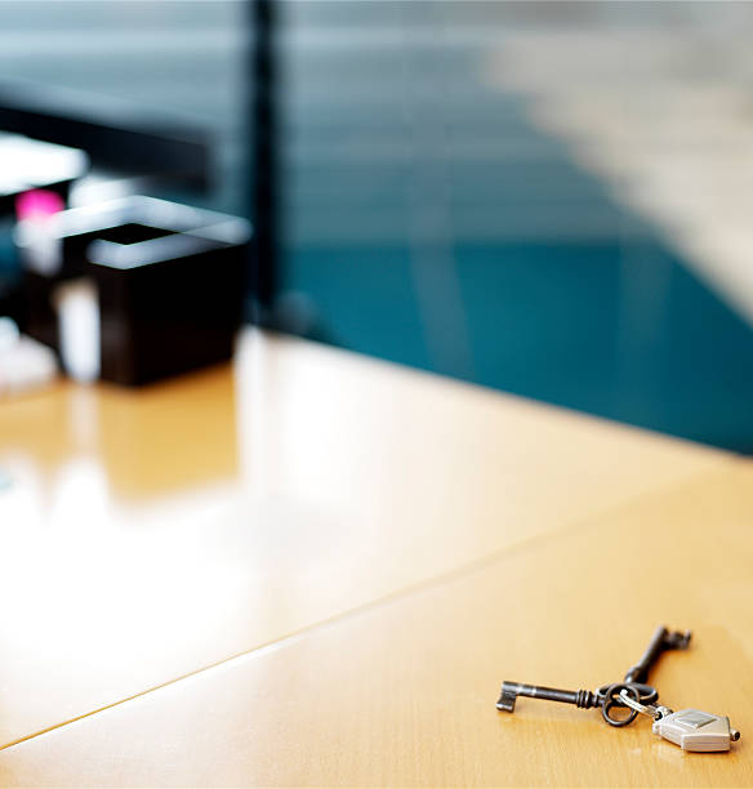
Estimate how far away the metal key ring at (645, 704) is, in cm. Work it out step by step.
Opposite edges: (622, 685), (663, 720)
Real span ~ 2.9 cm
Span in the image = sqrt((663 - 622)**2 + (720 - 685)**2) = 54 px
Focal length ~ 2310 px
Distance = focal length * real span / span in the image = 2310 * 2.9 / 54 = 124.1 cm
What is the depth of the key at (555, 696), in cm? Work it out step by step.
Opposite edges: (499, 696), (599, 707)
Real span ~ 5.4 cm
Span in the image = sqrt((599 - 499)**2 + (707 - 696)**2) = 101 px
Distance = focal length * real span / span in the image = 2310 * 5.4 / 101 = 123.5 cm
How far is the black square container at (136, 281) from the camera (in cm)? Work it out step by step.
Opposite edges: (23, 291), (246, 291)
Real span ~ 17.4 cm
Span in the image = 246 - 23 = 223 px
Distance = focal length * real span / span in the image = 2310 * 17.4 / 223 = 180.2 cm
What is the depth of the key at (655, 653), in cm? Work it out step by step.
Opposite edges: (624, 682), (686, 630)
Real span ~ 4.5 cm
Span in the image = sqrt((686 - 624)**2 + (682 - 630)**2) = 81 px
Distance = focal length * real span / span in the image = 2310 * 4.5 / 81 = 128.3 cm
